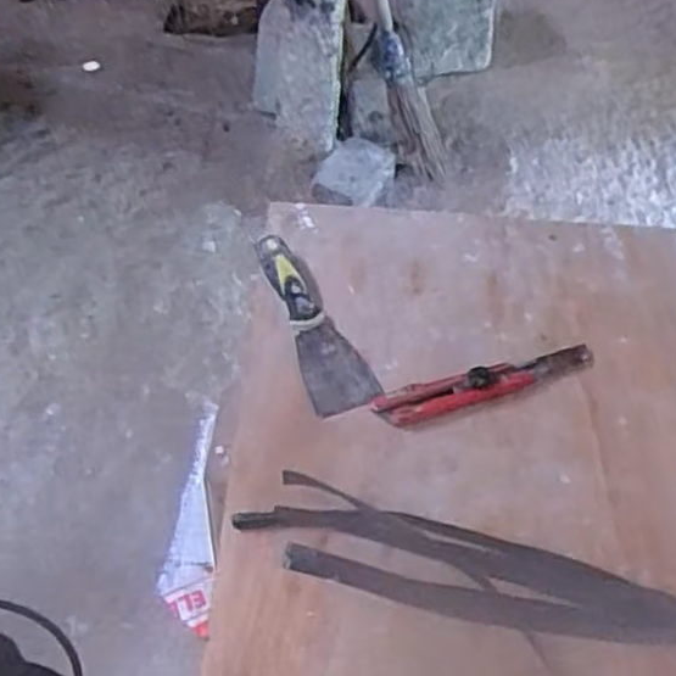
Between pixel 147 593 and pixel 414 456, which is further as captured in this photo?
pixel 147 593

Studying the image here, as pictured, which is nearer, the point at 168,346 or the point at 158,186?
the point at 168,346

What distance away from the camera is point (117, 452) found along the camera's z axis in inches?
63.01

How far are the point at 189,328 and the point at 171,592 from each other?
0.592 meters

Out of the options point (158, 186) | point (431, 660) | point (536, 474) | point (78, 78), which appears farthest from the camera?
point (78, 78)

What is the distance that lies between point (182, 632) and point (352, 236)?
824 millimetres

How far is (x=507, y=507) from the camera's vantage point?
649mm

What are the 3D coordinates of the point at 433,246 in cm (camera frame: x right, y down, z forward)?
(8.9, -8.6, 81.7)

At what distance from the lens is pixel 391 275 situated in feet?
2.607

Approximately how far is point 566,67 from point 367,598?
7.078 ft

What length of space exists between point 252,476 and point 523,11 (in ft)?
6.750

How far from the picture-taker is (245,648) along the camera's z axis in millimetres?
576

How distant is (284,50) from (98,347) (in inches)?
29.86

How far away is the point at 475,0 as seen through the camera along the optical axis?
228.9 centimetres

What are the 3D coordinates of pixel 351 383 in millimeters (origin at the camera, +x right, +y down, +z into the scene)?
(11, 37, 710)

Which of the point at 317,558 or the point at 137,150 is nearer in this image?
the point at 317,558

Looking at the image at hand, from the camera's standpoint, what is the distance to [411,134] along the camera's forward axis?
1.996m

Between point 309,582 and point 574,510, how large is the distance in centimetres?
20.6

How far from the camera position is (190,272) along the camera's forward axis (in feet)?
6.170

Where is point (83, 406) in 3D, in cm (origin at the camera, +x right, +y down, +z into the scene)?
(-49.2, 13.2, 166.6)

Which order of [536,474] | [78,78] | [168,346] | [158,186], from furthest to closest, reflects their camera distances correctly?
[78,78]
[158,186]
[168,346]
[536,474]

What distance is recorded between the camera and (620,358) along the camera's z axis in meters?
0.746

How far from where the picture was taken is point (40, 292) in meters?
1.793
